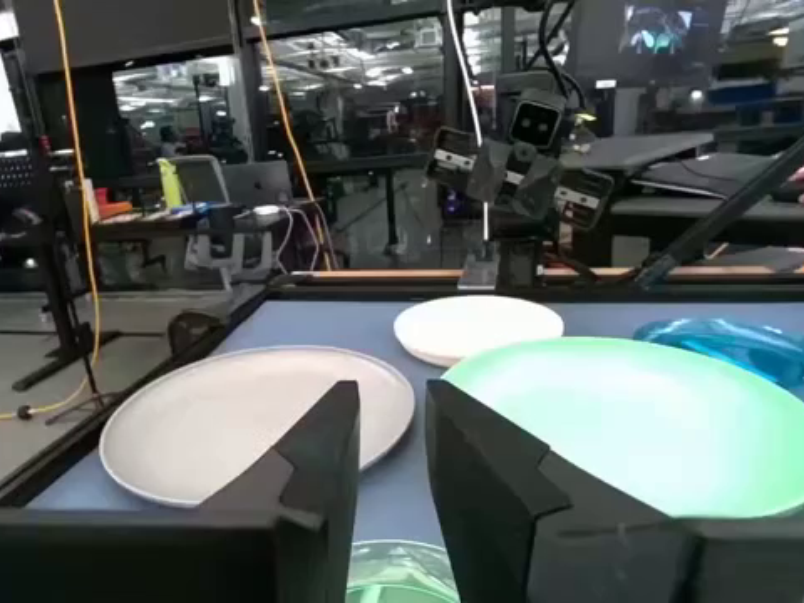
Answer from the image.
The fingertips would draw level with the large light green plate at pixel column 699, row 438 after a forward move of twenty-three centimetres.
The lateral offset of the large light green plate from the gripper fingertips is twenty-five centimetres right.
